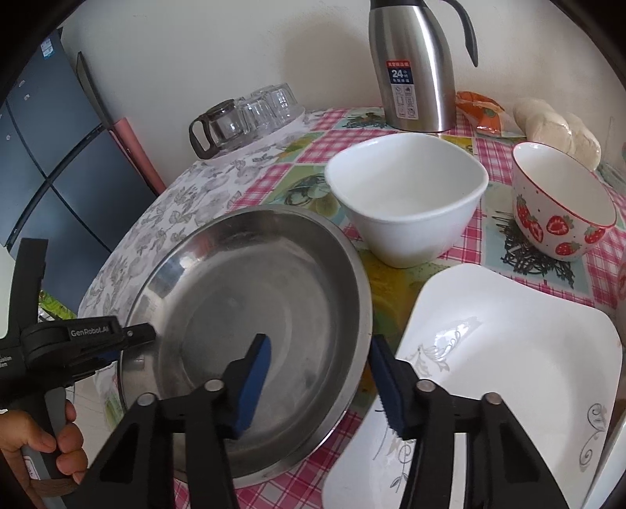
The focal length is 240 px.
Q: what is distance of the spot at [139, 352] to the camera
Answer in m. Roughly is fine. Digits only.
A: 0.18
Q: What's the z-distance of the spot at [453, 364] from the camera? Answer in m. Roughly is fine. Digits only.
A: 0.12
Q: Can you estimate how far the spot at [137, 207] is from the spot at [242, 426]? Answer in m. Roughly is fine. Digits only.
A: 1.46
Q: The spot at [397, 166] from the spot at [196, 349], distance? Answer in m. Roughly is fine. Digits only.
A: 0.24
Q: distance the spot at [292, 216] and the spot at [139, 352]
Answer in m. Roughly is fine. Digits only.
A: 0.20
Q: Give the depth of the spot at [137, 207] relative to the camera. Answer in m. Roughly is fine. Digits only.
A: 1.04
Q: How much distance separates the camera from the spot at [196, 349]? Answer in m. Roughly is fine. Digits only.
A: 0.18
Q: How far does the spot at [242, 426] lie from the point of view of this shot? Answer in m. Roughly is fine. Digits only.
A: 0.07
